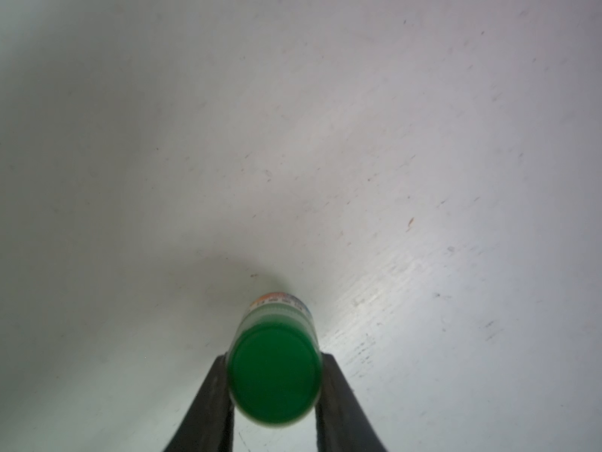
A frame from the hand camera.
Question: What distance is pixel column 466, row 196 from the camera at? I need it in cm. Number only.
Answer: 12.9

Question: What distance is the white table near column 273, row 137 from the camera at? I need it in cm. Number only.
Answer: 12.2

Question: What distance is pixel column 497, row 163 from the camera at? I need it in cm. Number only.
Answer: 12.8

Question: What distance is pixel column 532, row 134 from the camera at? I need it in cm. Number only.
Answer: 12.8

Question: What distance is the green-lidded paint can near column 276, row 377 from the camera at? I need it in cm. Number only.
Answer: 8.3

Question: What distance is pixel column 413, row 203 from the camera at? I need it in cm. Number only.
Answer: 12.8

